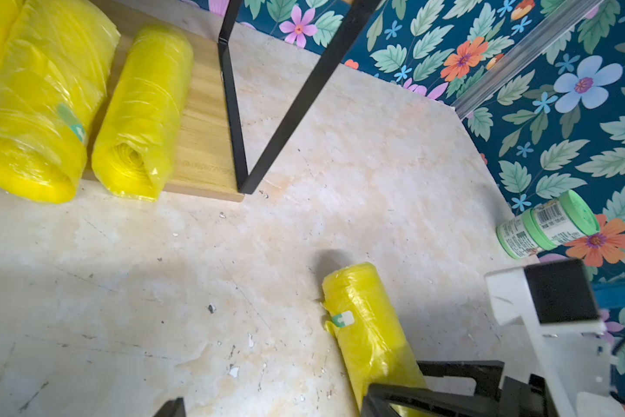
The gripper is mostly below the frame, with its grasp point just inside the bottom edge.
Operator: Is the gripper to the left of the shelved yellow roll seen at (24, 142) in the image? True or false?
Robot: False.
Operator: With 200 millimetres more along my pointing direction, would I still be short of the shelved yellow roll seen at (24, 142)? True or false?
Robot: False.
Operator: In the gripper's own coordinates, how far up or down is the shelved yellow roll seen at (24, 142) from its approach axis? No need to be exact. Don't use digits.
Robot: Up: sixty-six millimetres.
